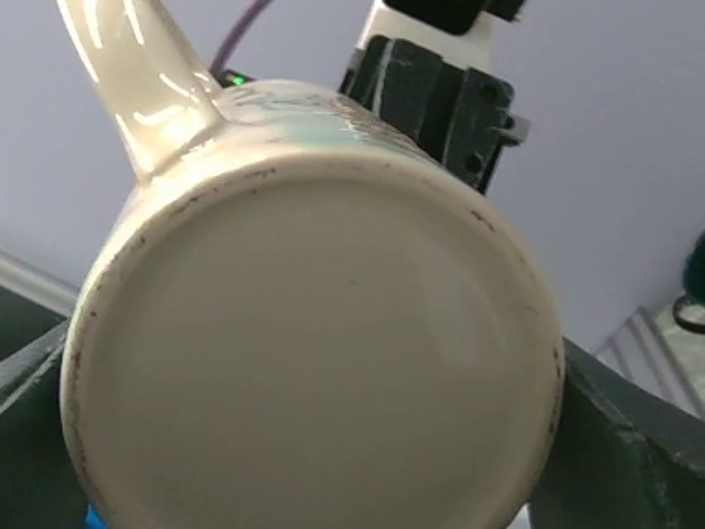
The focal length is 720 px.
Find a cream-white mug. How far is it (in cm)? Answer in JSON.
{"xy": [313, 373], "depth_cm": 9.6}
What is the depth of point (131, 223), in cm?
9.4
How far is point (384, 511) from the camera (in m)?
0.10
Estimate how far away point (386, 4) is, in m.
0.30
